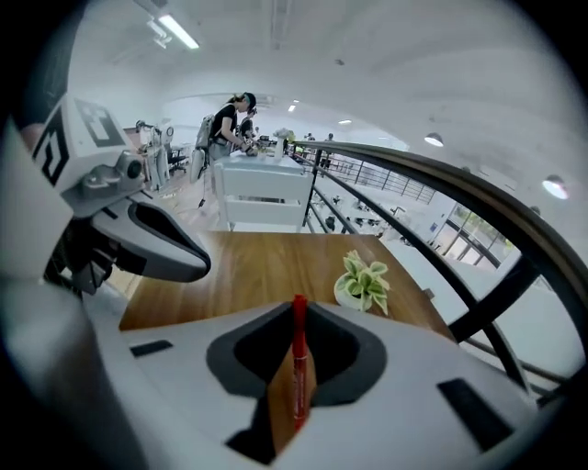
Input: depth of pixel (332, 271)
Use a full sentence.
Output: From the look of it, pixel (332, 271) is 27.5 centimetres from the camera.
Input: what is distance between pixel (411, 210) and the green plant at (361, 283)
Use a full sentence.
Output: The actual distance between pixel (411, 210) and the green plant at (361, 283) is close to 569.7 centimetres.
Input: which is deeper the green plant at (361, 283) or pixel (411, 210)
Use a full sentence.
Output: Depth comparison of the green plant at (361, 283) and pixel (411, 210): the farther is pixel (411, 210).
Input: Would you say pixel (231, 193) or pixel (358, 236) is farther from the camera? Use a full sentence.
Output: Of pixel (231, 193) and pixel (358, 236), the more distant from the viewpoint is pixel (231, 193).
